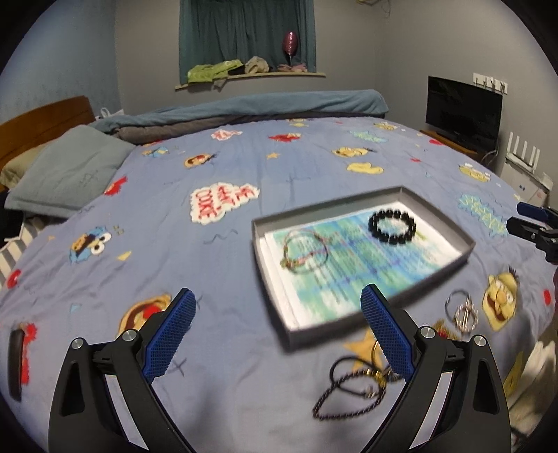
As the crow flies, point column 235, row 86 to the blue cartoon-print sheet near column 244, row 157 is 1776mm.
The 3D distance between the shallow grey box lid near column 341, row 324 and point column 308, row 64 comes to 2568mm.
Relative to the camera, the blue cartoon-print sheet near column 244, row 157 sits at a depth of 634mm.
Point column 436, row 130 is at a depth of 1295mm.
